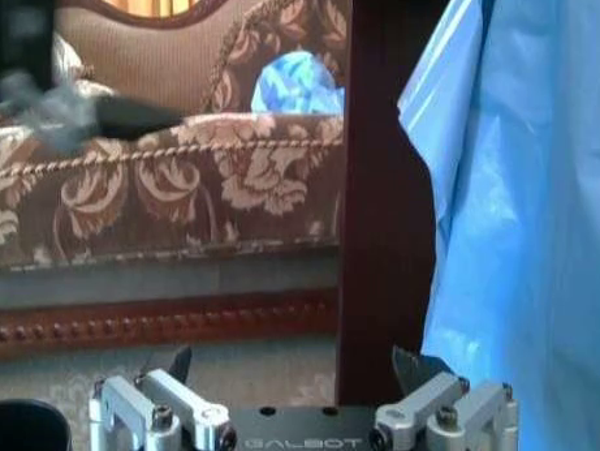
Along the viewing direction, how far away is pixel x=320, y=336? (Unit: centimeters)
118.7
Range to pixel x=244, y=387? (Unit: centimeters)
101.2
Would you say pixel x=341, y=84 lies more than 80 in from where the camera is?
Nope
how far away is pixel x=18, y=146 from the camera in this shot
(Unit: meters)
0.828
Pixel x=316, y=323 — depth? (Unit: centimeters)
107.3
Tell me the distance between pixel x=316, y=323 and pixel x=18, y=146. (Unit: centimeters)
73.7
